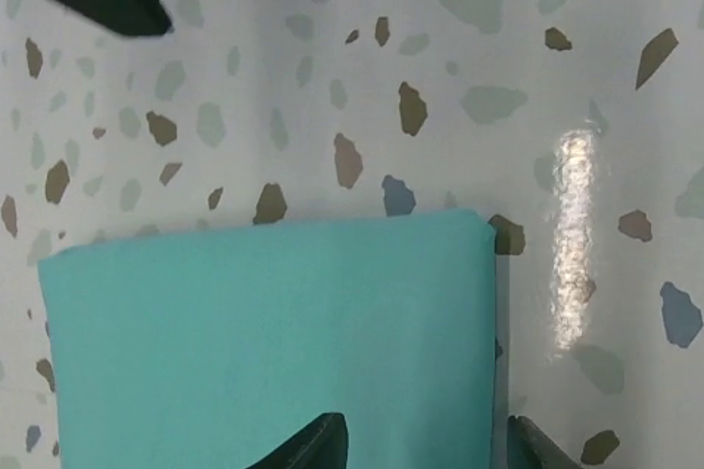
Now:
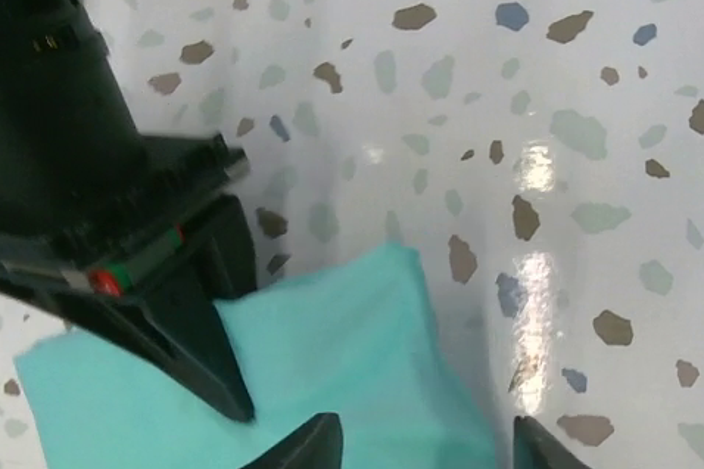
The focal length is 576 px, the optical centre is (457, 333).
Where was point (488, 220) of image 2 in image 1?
[374, 113]
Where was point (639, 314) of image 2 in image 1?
[533, 218]
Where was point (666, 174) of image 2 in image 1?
[568, 46]
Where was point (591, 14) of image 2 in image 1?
out of view
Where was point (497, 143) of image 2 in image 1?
[383, 20]
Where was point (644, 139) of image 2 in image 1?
[545, 2]
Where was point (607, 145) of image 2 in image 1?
[503, 13]
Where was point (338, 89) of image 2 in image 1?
out of view
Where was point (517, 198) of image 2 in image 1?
[404, 85]
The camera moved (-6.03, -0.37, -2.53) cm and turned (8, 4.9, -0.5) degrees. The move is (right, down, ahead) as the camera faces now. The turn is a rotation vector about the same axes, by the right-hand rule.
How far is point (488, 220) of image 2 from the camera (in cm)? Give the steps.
In image 1: (374, 113)
Lens distortion: small
Corrected for the turn = (374, 113) rotated by (-8, -4.9, 0.5) degrees = (329, 198)
Parallax in x = 329 - 488 = -159 px
Pixels from centre = 329 - 457 = -128 px
Depth = (focal length · move right - pixels from centre · move ahead) / parallax = (576 · (-6.03) - (-128) · (-2.53)) / (-159) = (-3473.28 - 323.84) / (-159) = -3797.12 / (-159) = 23.9 cm
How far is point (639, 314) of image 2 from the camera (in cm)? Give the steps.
In image 1: (533, 218)
Lens distortion: small
Corrected for the turn = (533, 218) rotated by (-8, -4.9, 0.5) degrees = (483, 301)
Parallax in x = 483 - 639 = -156 px
Pixels from centre = 483 - 457 = 26 px
Depth = (focal length · move right - pixels from centre · move ahead) / parallax = (576 · (-6.03) - 26 · (-2.53)) / (-156) = (-3473.28 - (-65.78)) / (-156) = -3407.5 / (-156) = 21.8 cm
